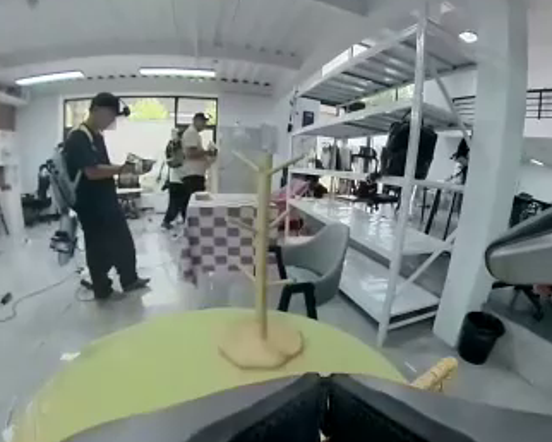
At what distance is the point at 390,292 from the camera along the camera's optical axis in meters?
1.356

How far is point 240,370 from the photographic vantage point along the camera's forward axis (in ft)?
1.284

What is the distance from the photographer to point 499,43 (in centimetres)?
98.3

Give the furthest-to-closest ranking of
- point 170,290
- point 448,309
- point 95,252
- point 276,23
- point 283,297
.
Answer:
point 276,23
point 170,290
point 95,252
point 448,309
point 283,297

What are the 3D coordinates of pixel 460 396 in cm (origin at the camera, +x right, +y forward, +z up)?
(93.5, 94.9, -92.0)

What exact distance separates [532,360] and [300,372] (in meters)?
1.587

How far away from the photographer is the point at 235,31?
10.481 ft

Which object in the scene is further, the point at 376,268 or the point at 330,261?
the point at 376,268

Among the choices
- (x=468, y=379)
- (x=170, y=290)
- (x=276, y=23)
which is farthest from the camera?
(x=276, y=23)

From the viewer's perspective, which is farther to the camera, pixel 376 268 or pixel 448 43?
pixel 376 268

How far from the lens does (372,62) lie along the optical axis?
1651mm

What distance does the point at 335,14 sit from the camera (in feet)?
8.421

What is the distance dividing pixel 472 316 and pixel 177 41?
474.4 cm

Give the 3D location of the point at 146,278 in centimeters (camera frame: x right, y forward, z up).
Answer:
(-123.5, 234.8, -51.9)

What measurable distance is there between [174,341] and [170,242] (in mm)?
3238

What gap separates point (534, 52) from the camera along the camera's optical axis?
13.456 feet

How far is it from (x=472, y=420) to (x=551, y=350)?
5.663 feet

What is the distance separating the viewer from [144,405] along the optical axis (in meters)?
0.319

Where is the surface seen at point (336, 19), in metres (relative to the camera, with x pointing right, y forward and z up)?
(0.624, 2.629, 2.413)

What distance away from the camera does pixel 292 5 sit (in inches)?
98.38

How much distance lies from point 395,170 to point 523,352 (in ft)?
4.397

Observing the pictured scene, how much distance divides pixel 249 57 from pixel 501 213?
3.986 meters
